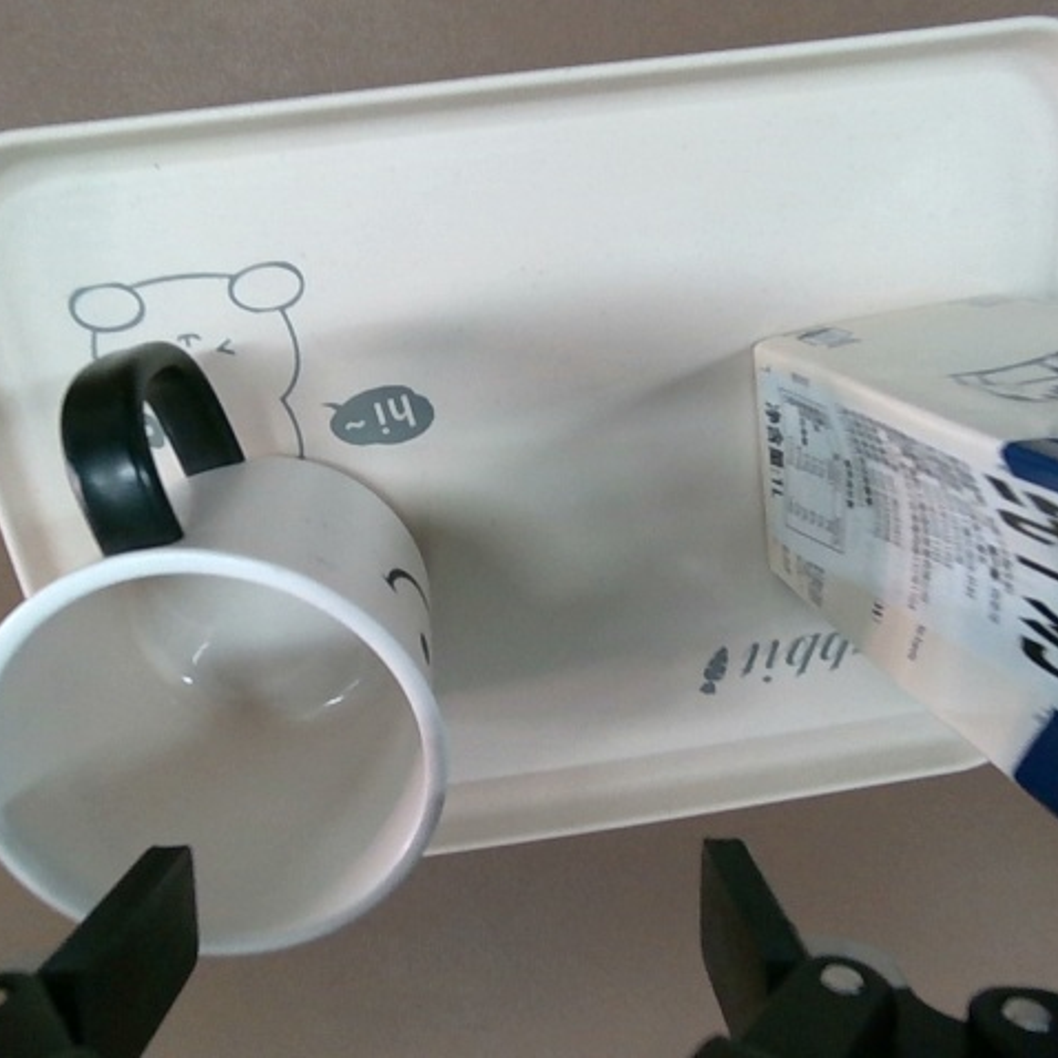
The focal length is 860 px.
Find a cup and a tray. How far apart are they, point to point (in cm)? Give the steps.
Cup: at (213, 691), depth ≈ 26.0 cm
Tray: at (488, 295), depth ≈ 22.8 cm
Gap across the image ≈ 13.9 cm
Depth gap = 26.0 - 22.8 = 3.2 cm
Straight-line distance = √(gap across the image² + depth gap²) = √(13.9² + 3.2²) = 14.3 cm
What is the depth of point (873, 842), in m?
0.307
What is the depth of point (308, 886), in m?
0.197
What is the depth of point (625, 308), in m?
0.232
